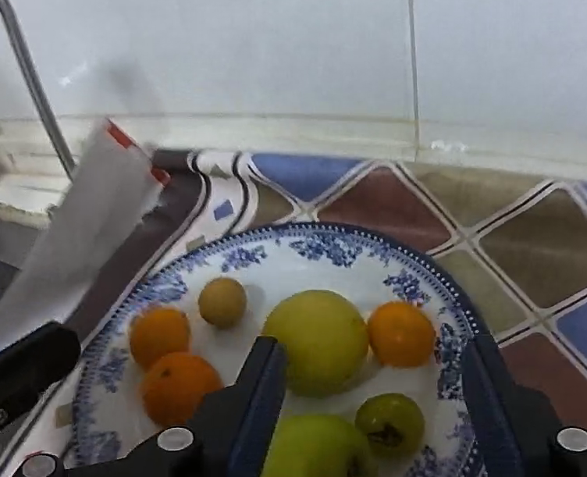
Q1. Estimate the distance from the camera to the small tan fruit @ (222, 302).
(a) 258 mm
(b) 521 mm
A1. (a)

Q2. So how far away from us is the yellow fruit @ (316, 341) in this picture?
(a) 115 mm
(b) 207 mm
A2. (b)

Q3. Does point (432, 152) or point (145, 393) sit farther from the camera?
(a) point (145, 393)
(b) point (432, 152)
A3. (b)

